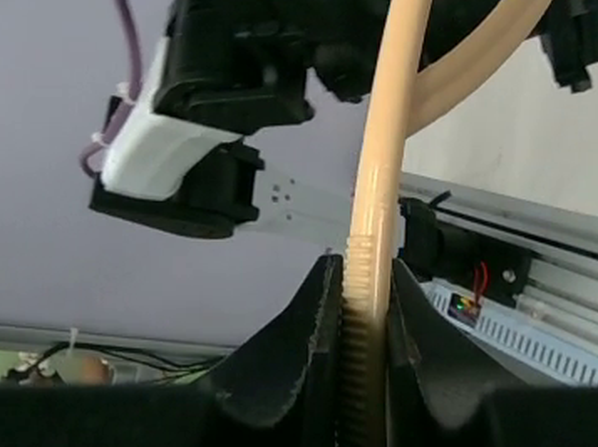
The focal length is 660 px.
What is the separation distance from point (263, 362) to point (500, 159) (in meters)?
0.752

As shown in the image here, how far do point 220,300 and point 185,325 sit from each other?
0.061 meters

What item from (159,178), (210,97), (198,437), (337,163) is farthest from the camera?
(337,163)

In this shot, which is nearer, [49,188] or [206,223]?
[206,223]

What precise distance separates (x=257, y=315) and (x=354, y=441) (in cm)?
94.6

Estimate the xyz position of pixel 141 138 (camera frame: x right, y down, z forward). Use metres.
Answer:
(-0.097, -0.053, 0.417)

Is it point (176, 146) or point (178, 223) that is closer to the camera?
point (176, 146)

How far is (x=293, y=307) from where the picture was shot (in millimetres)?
110

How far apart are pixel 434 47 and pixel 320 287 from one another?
19.5 centimetres

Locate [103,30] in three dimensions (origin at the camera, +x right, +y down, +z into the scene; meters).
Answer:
(-0.248, -0.245, 0.847)

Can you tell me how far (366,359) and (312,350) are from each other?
19 mm

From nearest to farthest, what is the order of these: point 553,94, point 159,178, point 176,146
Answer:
point 176,146 < point 159,178 < point 553,94

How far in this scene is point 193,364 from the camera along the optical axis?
3.181ft

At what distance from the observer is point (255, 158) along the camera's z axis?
1.882 ft

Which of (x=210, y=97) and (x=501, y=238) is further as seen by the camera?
(x=501, y=238)

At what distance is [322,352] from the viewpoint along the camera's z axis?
9.0 centimetres

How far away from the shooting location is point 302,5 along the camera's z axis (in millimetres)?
247

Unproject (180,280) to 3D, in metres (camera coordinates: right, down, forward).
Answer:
(-0.168, 0.080, 0.968)

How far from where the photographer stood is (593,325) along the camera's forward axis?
62.8cm

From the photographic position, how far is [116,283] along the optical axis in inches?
36.44

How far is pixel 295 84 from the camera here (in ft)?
1.028

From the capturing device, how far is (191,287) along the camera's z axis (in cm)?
97.9

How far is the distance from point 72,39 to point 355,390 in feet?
2.704
